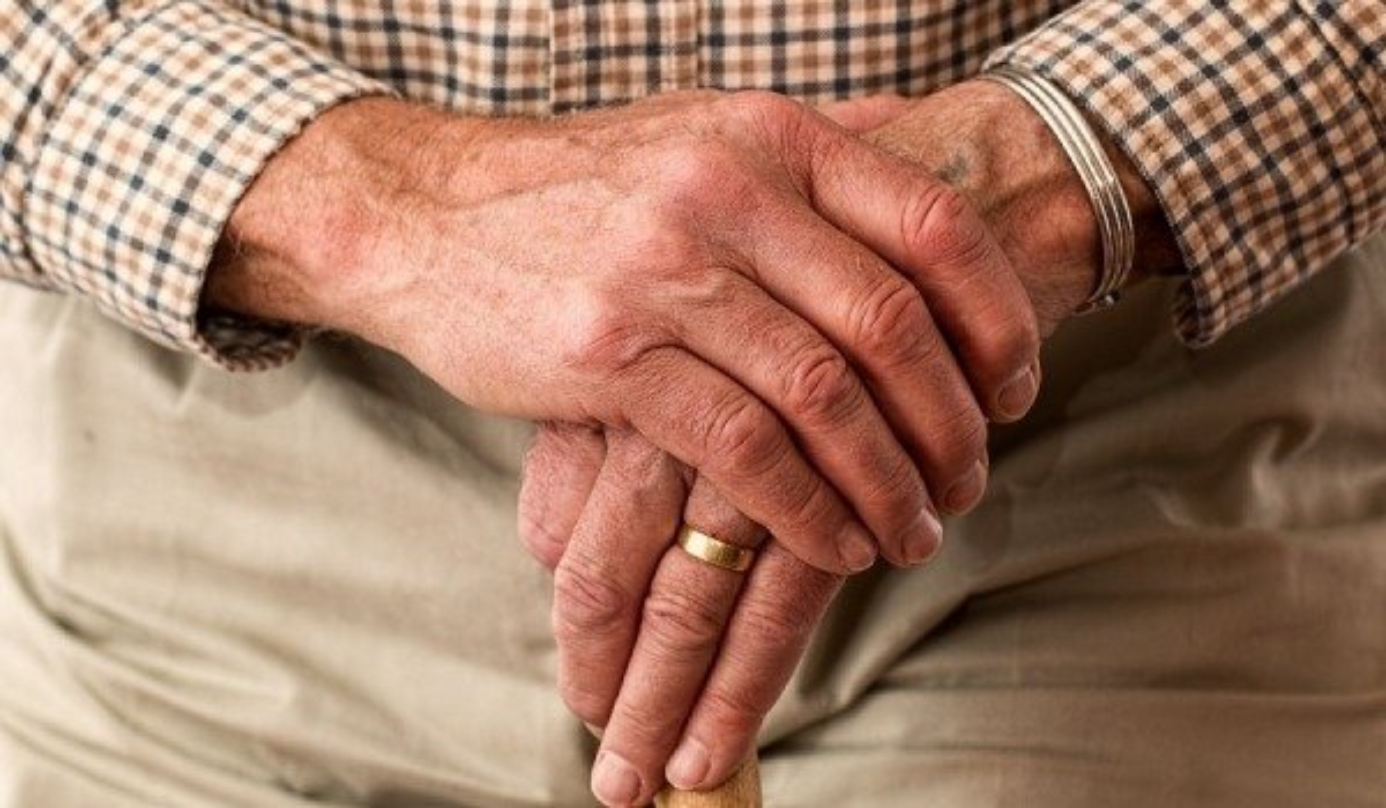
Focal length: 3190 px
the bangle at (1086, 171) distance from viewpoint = 82.3 centimeters
